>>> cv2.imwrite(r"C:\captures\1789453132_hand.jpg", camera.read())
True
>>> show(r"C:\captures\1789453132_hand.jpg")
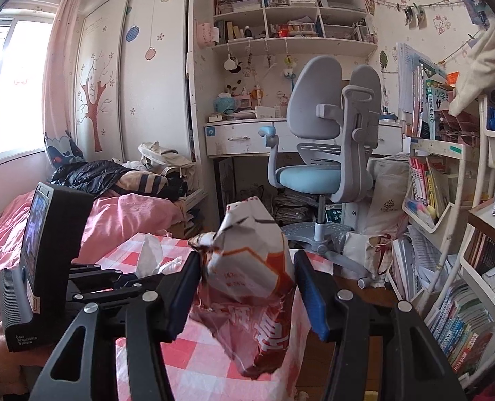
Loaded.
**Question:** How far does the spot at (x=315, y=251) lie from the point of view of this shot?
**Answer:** About 0.941 metres.

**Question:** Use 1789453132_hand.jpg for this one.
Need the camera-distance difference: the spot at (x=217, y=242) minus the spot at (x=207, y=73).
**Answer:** About -1.098 metres.

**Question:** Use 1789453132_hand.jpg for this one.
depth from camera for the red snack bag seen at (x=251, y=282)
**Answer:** About 0.104 metres.

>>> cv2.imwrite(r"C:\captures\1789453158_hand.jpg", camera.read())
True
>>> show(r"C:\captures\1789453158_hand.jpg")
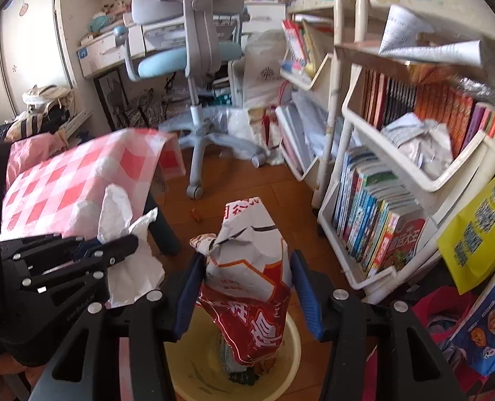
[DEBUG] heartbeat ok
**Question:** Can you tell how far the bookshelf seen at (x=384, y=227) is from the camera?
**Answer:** About 0.420 metres.

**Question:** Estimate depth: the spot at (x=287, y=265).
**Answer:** About 0.112 metres.

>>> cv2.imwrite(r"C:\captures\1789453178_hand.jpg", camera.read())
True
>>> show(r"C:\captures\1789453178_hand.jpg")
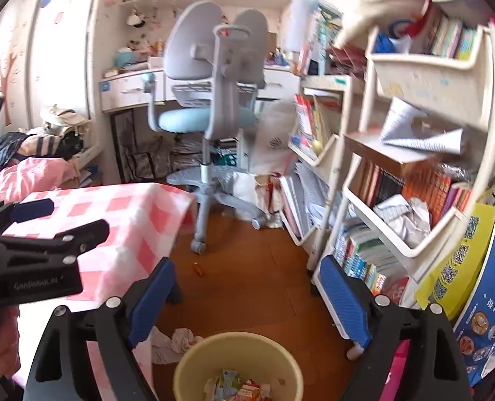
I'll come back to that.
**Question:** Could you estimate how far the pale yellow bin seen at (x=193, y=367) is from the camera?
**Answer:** About 0.291 metres.

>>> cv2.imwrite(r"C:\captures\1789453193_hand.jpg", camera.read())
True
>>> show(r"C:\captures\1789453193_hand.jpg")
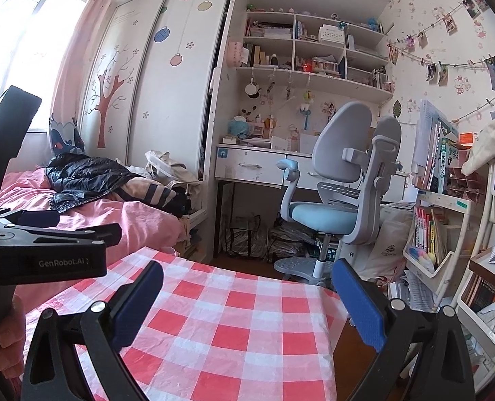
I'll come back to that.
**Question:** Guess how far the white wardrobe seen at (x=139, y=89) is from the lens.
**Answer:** About 1.205 metres.

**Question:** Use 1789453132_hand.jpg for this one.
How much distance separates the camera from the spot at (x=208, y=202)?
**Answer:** About 1.335 metres.

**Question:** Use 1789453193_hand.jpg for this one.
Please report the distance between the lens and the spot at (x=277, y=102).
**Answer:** About 1.577 metres.

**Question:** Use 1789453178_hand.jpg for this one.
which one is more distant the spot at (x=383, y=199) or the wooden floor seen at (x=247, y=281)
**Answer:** The wooden floor seen at (x=247, y=281).

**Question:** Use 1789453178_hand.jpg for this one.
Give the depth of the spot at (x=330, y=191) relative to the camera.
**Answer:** About 0.593 metres.

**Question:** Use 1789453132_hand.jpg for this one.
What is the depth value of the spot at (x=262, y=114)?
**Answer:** About 1.171 metres.

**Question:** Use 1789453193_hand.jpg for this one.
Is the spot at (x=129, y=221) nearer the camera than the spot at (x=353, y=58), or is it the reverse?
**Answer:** The spot at (x=129, y=221).

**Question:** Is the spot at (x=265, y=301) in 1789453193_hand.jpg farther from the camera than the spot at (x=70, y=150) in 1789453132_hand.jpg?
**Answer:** No.

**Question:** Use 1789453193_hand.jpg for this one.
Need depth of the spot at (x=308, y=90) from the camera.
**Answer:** About 1.460 metres.

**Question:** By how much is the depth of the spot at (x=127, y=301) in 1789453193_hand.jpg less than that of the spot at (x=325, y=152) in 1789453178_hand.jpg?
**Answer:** 0.495 metres.

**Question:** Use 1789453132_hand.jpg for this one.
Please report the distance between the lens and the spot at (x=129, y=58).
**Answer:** About 1.099 metres.

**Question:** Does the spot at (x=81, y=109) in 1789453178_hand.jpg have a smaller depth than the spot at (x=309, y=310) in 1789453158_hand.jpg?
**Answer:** No.

